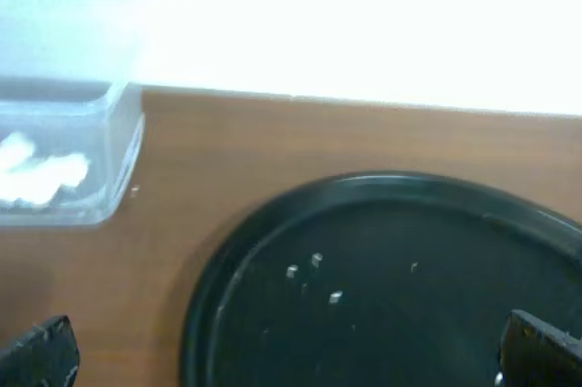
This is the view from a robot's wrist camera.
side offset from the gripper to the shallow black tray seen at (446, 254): right: 5 inches
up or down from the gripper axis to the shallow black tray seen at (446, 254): down
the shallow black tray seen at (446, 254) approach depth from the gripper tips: 9 inches
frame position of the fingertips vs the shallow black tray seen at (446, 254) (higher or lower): lower
